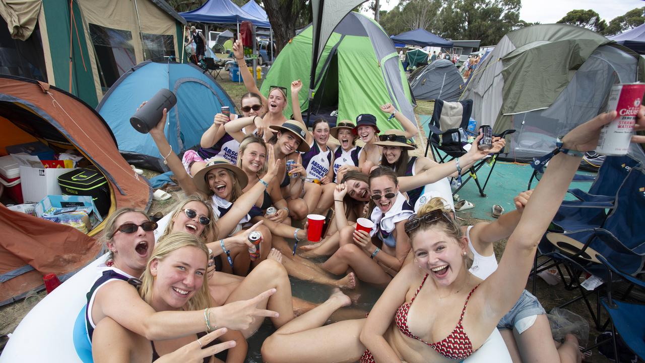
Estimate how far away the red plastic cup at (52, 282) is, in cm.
282.2
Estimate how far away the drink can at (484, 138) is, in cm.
272.1
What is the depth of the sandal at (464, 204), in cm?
484.8
